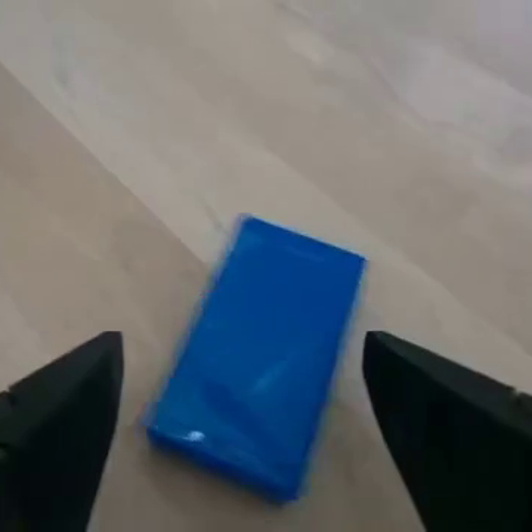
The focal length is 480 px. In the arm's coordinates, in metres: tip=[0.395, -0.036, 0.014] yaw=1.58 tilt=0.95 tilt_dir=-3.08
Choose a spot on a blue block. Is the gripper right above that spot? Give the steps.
Blue block: at (263, 352)
Spot straight below the gripper: (242, 353)
Error right in the picture: about 0.005 m
Error up in the picture: about 0.001 m
Picture right, in the arm's axes = (cos(yaw), sin(yaw)) = (cos(1.58), sin(1.58)) = (-0.009, 1.000)
Picture up, in the arm's axes = (-sin(yaw), cos(yaw)) = (-1.000, -0.009)
Move = error right * picture right + error up * picture up = 0.005 * (-0.009, 1.000) + 0.001 * (-1.000, -0.009) = (-0.001, 0.005) m
Goal = tip + move = (0.395, -0.036) + (-0.001, 0.005) = (0.394, -0.031) m
Distance to move = sqrt((-0.001)^2 + 0.005^2) = 0.005 m
Lined up (within 0.02 m)? 0.005 < 0.02, so yes
